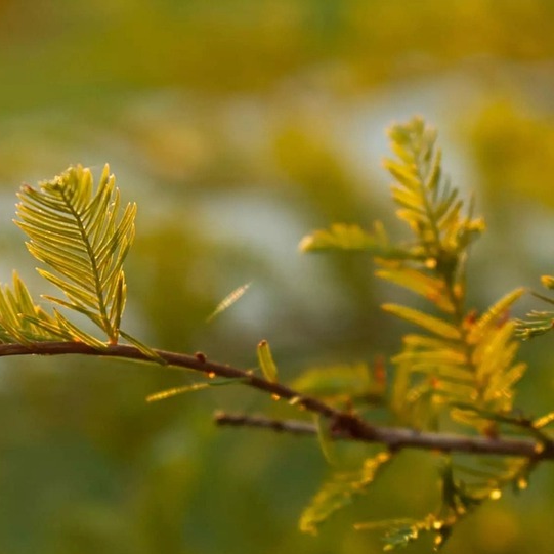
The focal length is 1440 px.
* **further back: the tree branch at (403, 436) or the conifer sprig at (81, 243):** the tree branch
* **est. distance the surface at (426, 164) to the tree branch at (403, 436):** 6.9 cm
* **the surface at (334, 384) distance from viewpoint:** 38.9 cm
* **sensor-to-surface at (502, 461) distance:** 37.6 cm
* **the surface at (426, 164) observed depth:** 36.8 cm
